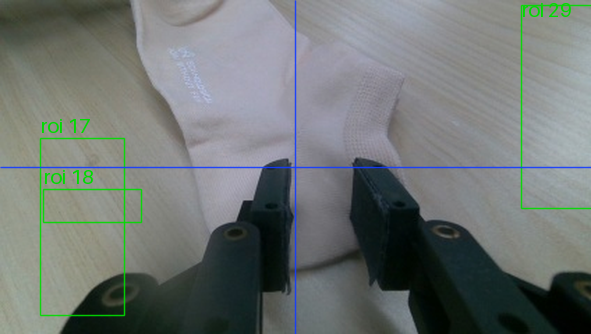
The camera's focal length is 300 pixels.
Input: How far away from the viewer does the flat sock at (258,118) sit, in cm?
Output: ~12.1 cm
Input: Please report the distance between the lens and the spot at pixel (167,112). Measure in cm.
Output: ~14.0 cm
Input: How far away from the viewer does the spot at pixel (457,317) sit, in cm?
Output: ~5.1 cm
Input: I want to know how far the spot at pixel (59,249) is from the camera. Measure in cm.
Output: ~10.9 cm
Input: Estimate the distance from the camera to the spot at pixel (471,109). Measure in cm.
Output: ~14.3 cm
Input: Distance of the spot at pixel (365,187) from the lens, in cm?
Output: ~8.3 cm
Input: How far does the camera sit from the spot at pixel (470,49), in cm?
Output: ~16.7 cm
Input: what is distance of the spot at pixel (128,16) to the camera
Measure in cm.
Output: ~19.0 cm
